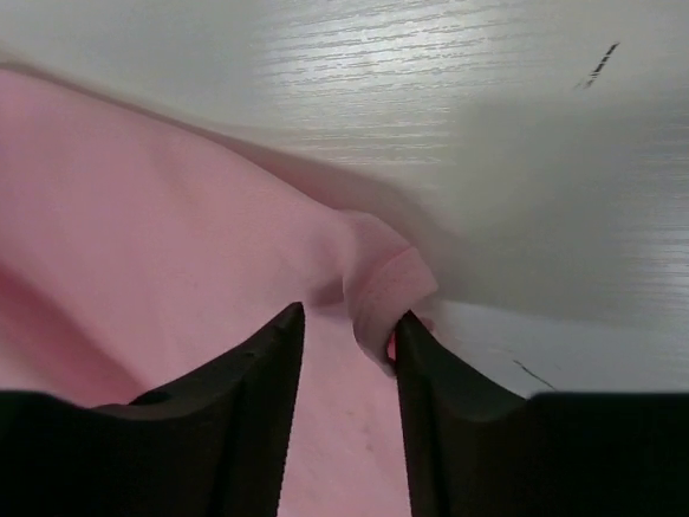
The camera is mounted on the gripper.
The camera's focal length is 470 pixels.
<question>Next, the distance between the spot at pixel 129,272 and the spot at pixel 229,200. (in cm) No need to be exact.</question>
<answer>6 centimetres</answer>
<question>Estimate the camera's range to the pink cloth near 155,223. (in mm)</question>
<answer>175 millimetres</answer>
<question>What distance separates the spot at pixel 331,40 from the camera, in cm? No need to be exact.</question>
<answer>13 centimetres</answer>
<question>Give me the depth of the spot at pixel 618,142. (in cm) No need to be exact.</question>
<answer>11 centimetres</answer>
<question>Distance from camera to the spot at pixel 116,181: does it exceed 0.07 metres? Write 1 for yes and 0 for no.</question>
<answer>1</answer>
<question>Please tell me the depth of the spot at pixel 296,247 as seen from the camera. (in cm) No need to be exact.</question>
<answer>15 centimetres</answer>
